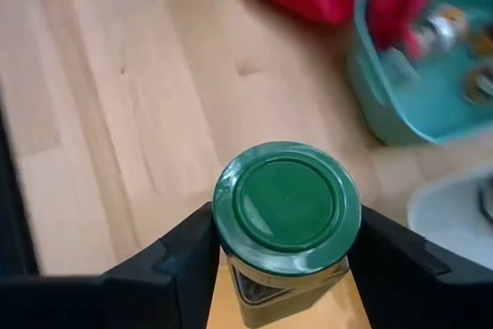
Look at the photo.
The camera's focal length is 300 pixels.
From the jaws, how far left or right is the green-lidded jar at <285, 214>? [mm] left: 2
